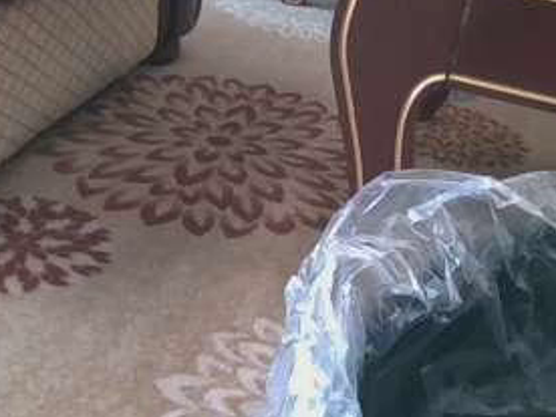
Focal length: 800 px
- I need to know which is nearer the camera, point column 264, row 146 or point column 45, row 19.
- point column 45, row 19
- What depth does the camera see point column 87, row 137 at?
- about 1.24 m
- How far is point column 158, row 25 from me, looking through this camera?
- about 1.46 m
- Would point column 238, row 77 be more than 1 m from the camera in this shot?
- yes
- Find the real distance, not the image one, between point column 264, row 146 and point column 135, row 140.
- about 0.21 m
